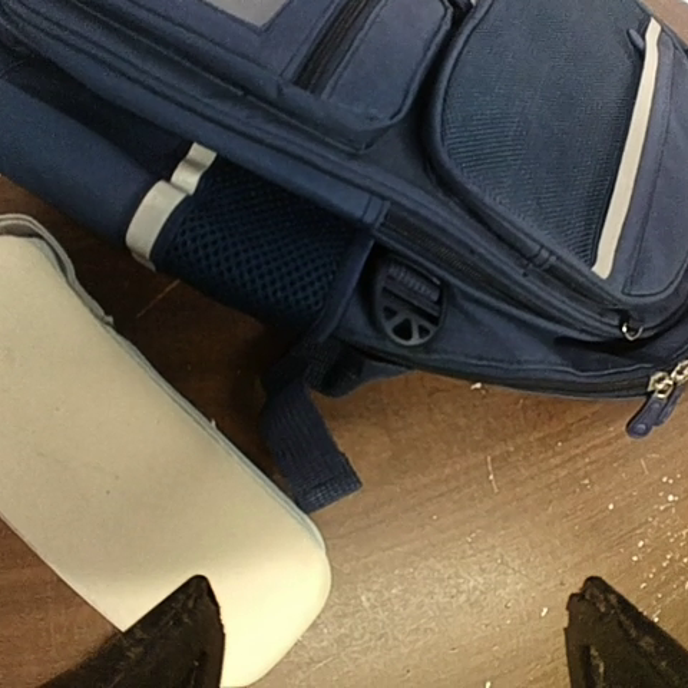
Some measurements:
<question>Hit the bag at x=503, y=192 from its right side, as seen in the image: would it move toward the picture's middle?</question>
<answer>yes</answer>
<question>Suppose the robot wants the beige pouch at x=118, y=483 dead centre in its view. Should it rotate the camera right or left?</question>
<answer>left</answer>
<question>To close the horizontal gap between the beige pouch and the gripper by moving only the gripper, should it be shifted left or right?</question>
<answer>left</answer>
